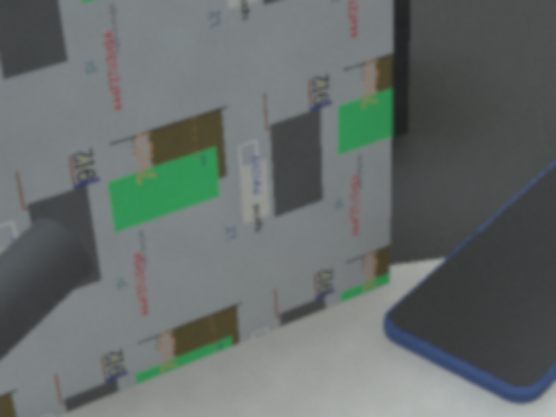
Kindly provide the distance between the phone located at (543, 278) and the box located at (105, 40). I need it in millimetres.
211

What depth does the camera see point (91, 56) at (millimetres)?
442

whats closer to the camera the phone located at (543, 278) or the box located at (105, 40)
box

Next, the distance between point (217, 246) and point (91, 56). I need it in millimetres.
98

